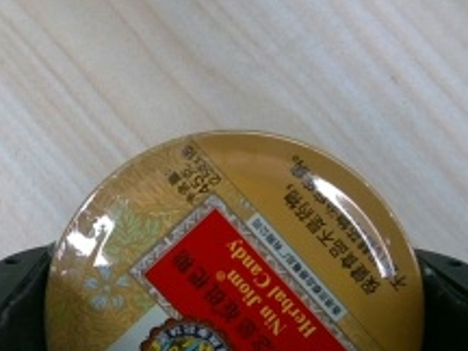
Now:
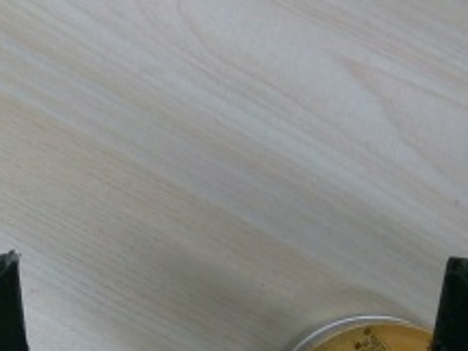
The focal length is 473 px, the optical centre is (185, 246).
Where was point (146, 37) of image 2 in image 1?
out of view
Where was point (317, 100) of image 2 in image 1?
out of view
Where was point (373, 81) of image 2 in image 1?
out of view
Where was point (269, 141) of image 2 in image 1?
out of view
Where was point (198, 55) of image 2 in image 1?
out of view
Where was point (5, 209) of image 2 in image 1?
out of view
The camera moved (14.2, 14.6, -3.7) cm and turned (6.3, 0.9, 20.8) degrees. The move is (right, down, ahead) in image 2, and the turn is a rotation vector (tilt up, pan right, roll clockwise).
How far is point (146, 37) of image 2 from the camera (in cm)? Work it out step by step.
Match in image 1: out of view, so can't triangulate
Depth by eye ≈ 17.1 cm
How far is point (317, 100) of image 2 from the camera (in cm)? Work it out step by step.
Match in image 1: out of view, so can't triangulate
Depth by eye ≈ 16.9 cm
